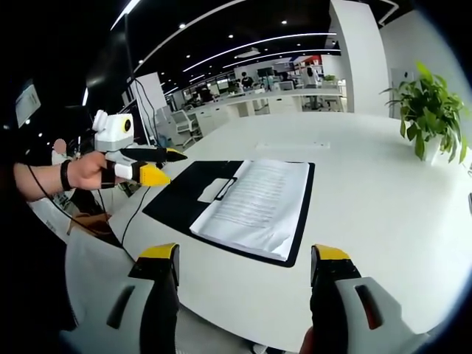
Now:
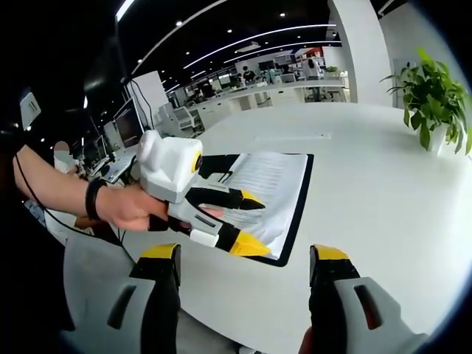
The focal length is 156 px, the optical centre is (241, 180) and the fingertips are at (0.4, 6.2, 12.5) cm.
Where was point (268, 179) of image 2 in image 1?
[272, 186]
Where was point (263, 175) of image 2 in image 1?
[268, 182]
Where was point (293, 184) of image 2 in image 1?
[296, 191]
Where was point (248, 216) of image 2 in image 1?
[256, 221]
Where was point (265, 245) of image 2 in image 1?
[274, 247]
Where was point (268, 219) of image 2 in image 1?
[275, 223]
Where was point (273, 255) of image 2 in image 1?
[281, 257]
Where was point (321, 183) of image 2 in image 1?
[321, 190]
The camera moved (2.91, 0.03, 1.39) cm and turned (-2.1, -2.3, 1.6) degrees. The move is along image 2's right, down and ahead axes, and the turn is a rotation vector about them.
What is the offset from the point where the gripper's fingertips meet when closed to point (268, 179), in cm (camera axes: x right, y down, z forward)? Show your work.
In image 1: (272, 186)
Lens distortion: small
Corrected for the turn = (272, 186) rotated by (2.1, 2.3, -1.6) degrees = (279, 179)
Shift in x = 279 - 268 = 11 px
Pixels from centre = 279 - 241 = 38 px
Depth = (focal length * move right - pixels from centre * move ahead) / shift = (156 * 2.91 - 38 * 1.39) / 11 = (453.96 - 52.82) / 11 = 401.14 / 11 = 36.5 cm
Right of the camera = (x - centre x) * depth / focal length = (268 - 241) * 36.5 / 156 = 6.3 cm
Down from the camera = (y - centre y) * depth / focal length = (179 - 180) * 36.5 / 156 = -0.2 cm
Offset = (right, down, depth) - fingertips = (6.3, -0.2, 36.5) - (0.4, 6.2, 12.5) = (5.9, -6.4, 24.0) cm
Would closing now pinch that exact spot? no
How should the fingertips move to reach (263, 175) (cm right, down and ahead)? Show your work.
In image 1: (268, 182)
Lens distortion: too large to triangulate
Depth ≈ 37.8 cm
Right of the camera = (x - centre x) * depth / focal length = (263 - 241) * 37.8 / 156 = 5.3 cm
Down from the camera = (y - centre y) * depth / focal length = (175 - 180) * 37.8 / 156 = -1.2 cm
Offset = (right, down, depth) - fingertips = (5.3, -1.2, 37.8) - (0.4, 6.2, 12.5) = (4.9, -7.4, 25.3) cm
Would closing now pinch that exact spot? no
